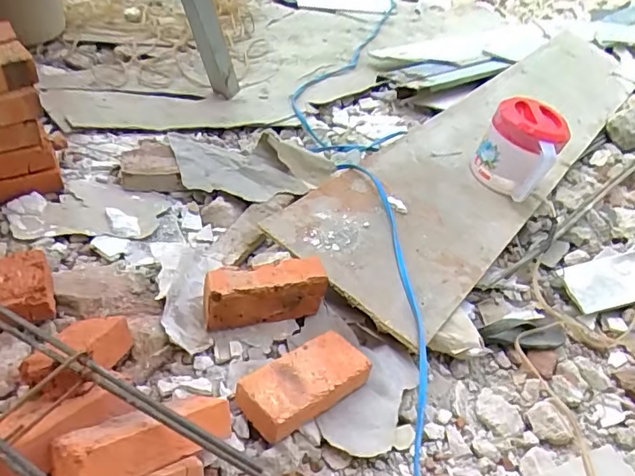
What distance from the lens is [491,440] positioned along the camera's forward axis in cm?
64.2

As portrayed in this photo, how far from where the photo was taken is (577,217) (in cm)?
98.9

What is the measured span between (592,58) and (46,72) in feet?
4.719

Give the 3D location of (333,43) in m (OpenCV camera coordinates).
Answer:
(0.050, -0.587, 1.534)

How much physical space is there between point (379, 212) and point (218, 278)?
0.317m

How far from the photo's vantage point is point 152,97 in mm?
1193

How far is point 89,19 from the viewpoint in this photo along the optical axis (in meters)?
1.297

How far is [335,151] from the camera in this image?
105.7 cm

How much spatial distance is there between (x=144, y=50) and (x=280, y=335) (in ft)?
3.244

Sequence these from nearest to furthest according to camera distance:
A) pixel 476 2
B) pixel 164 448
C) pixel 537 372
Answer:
pixel 164 448 → pixel 537 372 → pixel 476 2

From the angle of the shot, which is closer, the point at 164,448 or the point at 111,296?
the point at 164,448

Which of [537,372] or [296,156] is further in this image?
[296,156]

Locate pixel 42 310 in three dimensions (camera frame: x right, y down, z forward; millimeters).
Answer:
(-338, 89, 625)

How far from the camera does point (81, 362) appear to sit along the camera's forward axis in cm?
47.9

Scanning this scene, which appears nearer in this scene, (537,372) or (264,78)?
(537,372)

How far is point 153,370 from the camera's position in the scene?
0.629 m

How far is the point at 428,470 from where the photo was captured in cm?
59.9

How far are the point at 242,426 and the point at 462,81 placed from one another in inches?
38.09

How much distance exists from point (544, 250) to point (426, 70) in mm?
550

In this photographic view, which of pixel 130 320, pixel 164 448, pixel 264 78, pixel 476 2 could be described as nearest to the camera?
pixel 164 448

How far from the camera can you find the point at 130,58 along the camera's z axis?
1.314 meters

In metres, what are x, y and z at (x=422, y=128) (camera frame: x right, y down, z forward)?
(0.224, -0.234, 1.089)

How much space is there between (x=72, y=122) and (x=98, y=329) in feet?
1.921
